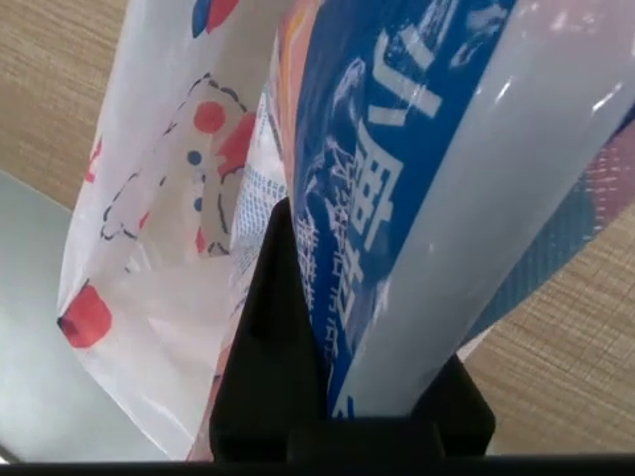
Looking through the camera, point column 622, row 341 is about 0.190 m away.
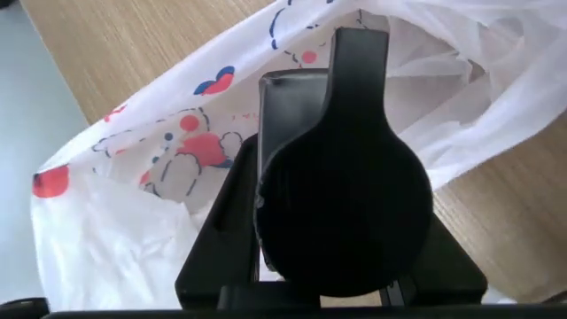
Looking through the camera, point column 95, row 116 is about 0.291 m away.
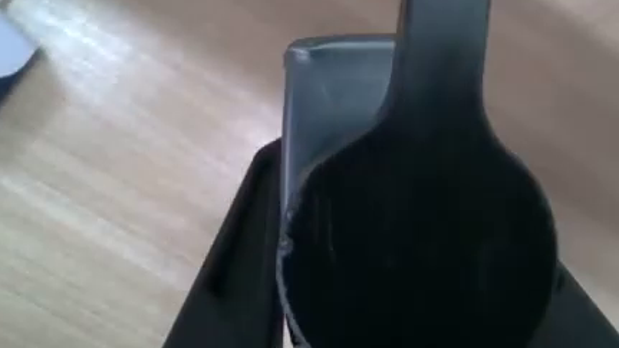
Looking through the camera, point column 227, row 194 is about 0.328 m away.
